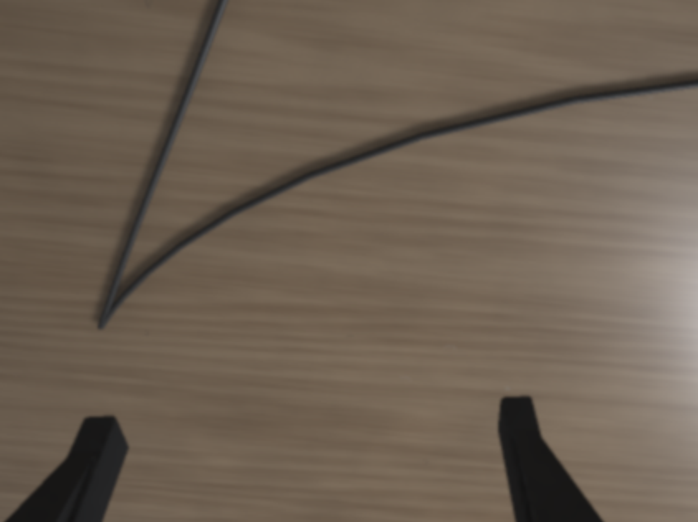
Query: does the gripper need to shift left to line up with point column 232, row 319
Yes or no?
Result: yes
Query: Please report the distance between the lens and point column 232, row 319. Use centimetres. Spell it out.
Result: thirty-six centimetres
